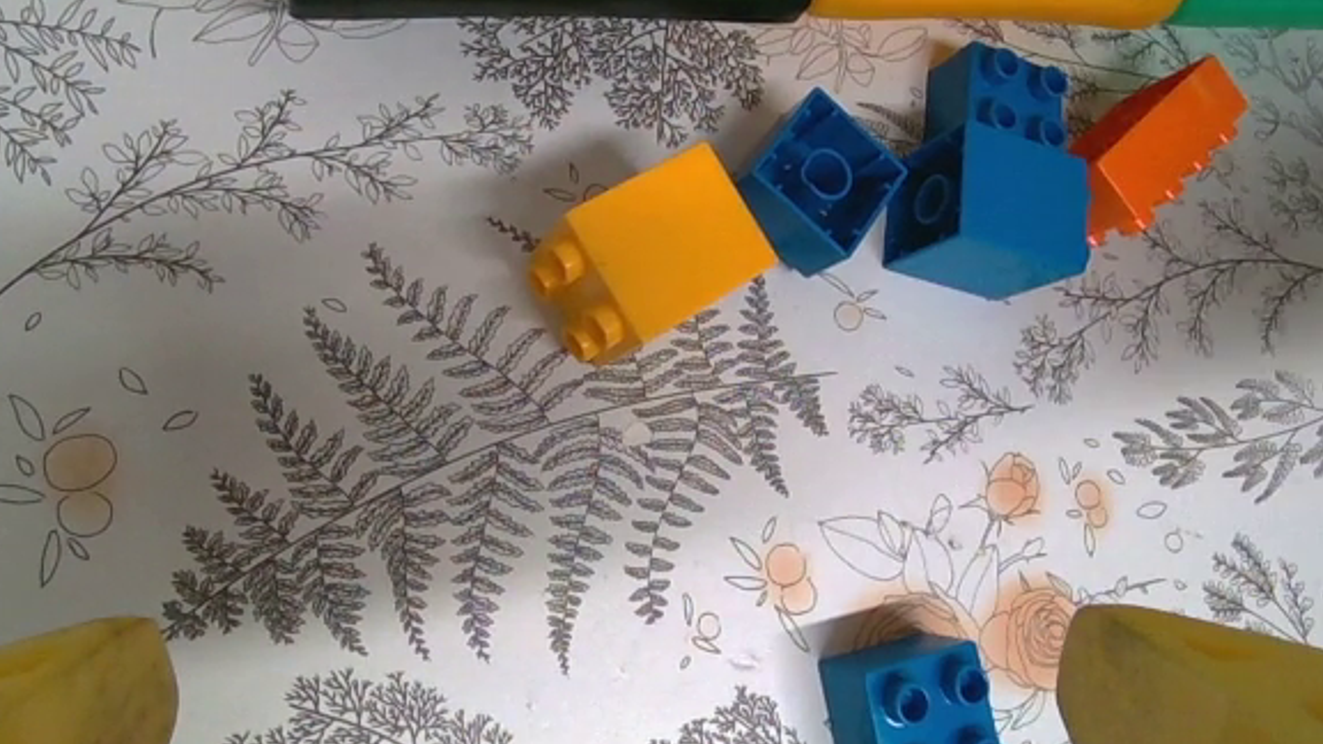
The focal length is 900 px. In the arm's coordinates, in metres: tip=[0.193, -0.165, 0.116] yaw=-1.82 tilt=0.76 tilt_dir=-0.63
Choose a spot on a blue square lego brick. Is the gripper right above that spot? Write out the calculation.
Blue square lego brick: at (908, 731)
Where the gripper would land: (449, 602)
Error right in the picture ≈ 0.099 m
Error up in the picture ≈ -0.028 m
Picture right, in the arm's axes = (cos(yaw), sin(yaw)) = (cos(-1.82), sin(-1.82)) = (-0.247, -0.969)
Picture up, in the arm's axes = (-sin(yaw), cos(yaw)) = (0.969, -0.247)
Move = error right × picture right + error up × picture up = 0.099 × (-0.247, -0.969) + (-0.028) × (0.969, -0.247) = (-0.052, -0.089) m
New position = tip + move = (0.193, -0.165) + (-0.052, -0.089) = (0.141, -0.254) m
Distance to move = √((-0.052)² + (-0.089)²) = 0.103 m
Lined up (within 0.02 m)? 0.103 ≥ 0.02, so no
